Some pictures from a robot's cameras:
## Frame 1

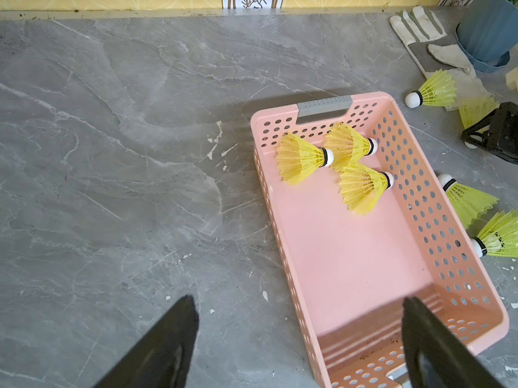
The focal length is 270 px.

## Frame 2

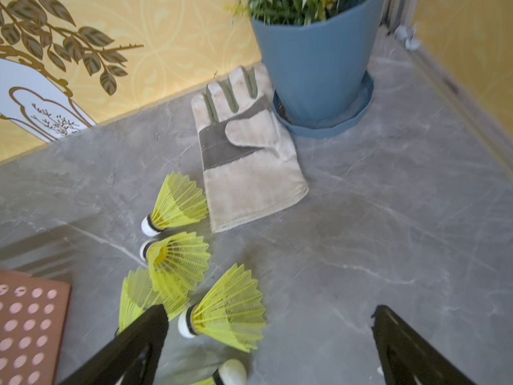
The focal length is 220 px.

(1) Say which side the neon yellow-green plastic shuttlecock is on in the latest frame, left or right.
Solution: left
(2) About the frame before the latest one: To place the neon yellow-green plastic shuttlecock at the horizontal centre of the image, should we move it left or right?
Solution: left
